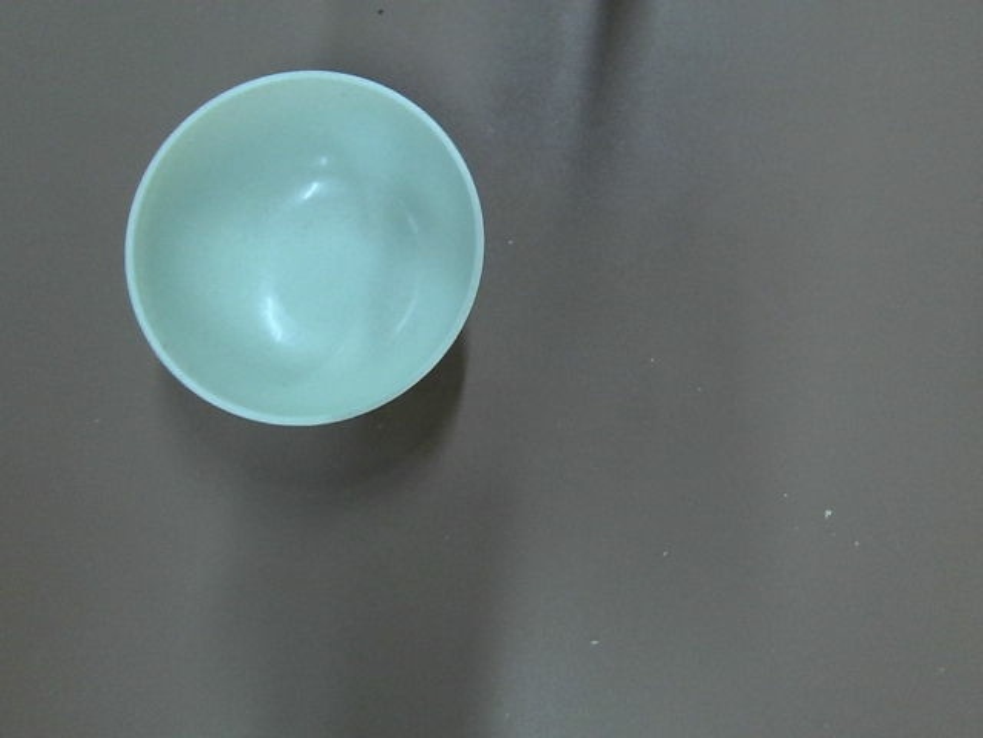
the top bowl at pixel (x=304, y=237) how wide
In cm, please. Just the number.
13.6
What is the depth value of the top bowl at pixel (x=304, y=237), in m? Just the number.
0.320
